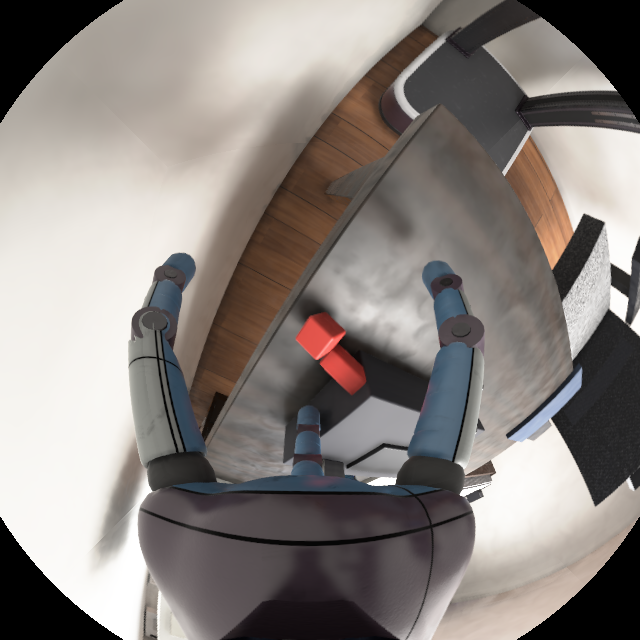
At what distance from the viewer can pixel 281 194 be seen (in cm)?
76.1

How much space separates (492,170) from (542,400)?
19.35 inches

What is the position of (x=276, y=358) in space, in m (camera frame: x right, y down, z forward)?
(-0.037, 0.033, 0.187)

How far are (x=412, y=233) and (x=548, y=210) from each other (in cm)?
151.1

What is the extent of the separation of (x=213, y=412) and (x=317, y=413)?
1309 mm

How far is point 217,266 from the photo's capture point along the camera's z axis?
550 mm

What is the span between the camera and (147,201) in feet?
0.42

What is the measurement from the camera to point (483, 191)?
11.4 cm

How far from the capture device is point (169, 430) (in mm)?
42

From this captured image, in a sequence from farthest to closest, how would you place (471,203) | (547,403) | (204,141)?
(547,403)
(204,141)
(471,203)

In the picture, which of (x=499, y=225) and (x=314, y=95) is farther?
(x=314, y=95)

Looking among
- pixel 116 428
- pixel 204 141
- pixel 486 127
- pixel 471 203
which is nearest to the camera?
pixel 471 203

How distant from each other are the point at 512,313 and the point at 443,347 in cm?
18.4

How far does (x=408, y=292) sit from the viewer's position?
6.20 inches

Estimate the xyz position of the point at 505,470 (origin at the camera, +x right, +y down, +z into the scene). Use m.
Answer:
(3.067, 2.488, 2.236)

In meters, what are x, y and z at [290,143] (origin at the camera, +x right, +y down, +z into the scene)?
(-0.075, -0.447, 0.449)

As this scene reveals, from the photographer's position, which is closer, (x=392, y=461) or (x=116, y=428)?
(x=392, y=461)

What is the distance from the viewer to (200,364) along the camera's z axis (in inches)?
47.60

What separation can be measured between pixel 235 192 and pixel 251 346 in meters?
0.91

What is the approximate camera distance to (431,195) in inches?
4.70

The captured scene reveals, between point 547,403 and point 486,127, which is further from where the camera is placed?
point 486,127

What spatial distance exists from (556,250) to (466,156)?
5.428ft

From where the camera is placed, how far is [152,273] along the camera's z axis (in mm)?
208
